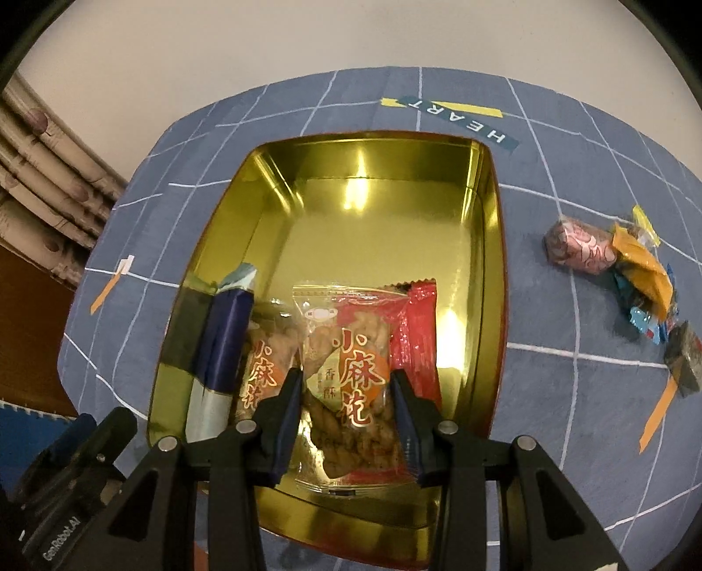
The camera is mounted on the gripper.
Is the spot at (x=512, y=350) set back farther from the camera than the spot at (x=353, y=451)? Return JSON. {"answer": true}
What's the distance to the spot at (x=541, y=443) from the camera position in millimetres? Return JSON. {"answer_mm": 111}
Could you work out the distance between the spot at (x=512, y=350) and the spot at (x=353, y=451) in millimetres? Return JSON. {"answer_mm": 107}
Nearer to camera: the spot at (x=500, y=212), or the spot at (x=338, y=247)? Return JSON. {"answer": "spot at (x=500, y=212)"}
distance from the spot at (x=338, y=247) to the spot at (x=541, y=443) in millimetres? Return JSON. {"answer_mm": 185}
